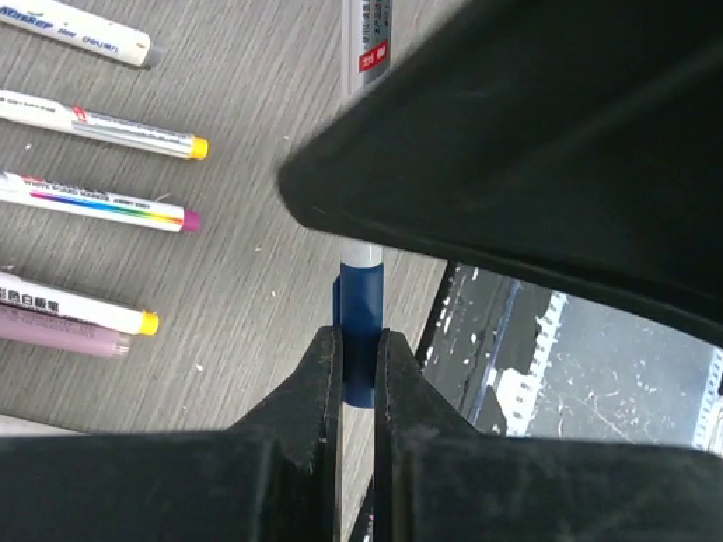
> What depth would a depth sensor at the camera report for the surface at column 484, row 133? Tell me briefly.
The camera is 87 mm from the surface at column 484, row 133.
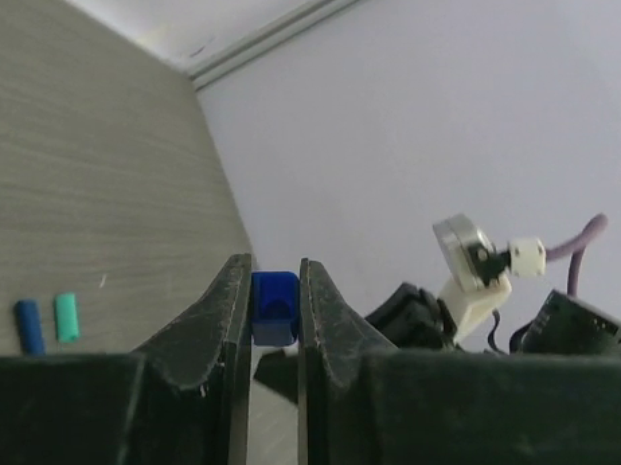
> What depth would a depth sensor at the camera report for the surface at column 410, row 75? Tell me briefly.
The camera is 734 mm from the surface at column 410, row 75.
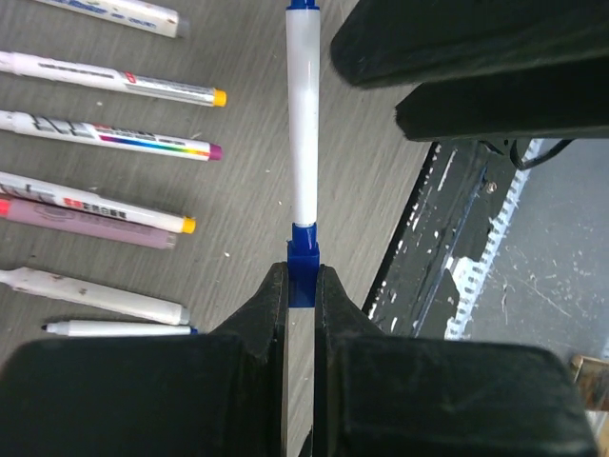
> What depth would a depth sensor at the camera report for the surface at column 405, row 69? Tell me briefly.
The camera is 80 mm from the surface at column 405, row 69.
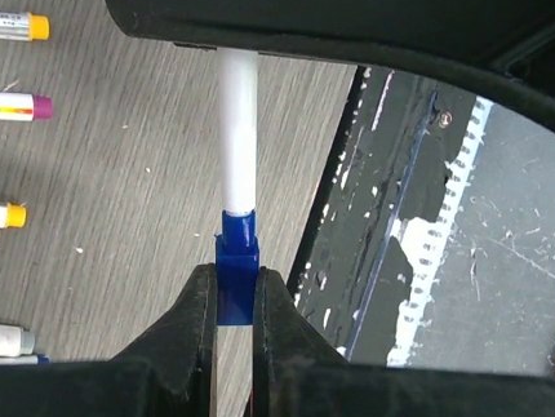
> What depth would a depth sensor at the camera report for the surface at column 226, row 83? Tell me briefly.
The camera is 118 mm from the surface at column 226, row 83.
